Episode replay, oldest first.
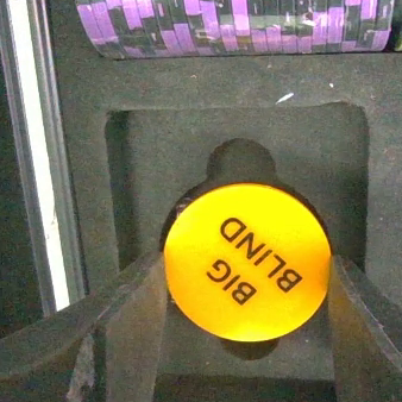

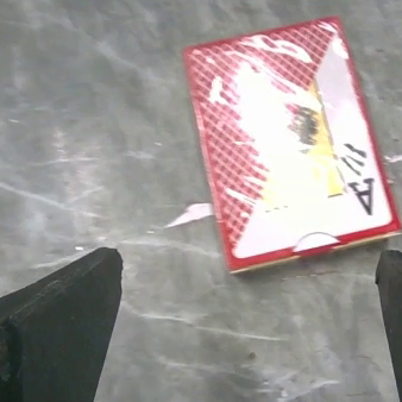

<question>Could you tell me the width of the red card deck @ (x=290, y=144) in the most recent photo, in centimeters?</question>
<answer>6.5 centimetres</answer>
